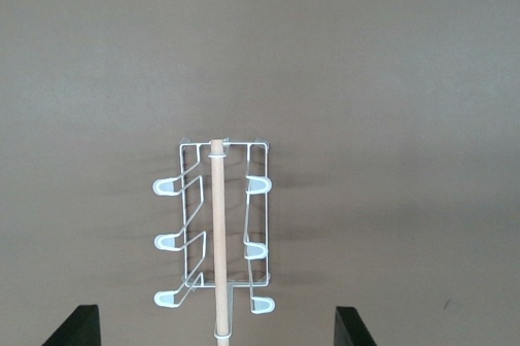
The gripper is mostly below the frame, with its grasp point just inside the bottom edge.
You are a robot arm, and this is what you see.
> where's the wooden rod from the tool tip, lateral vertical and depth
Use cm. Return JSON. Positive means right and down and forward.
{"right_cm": -1.8, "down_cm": -7.6, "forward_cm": 28.0}
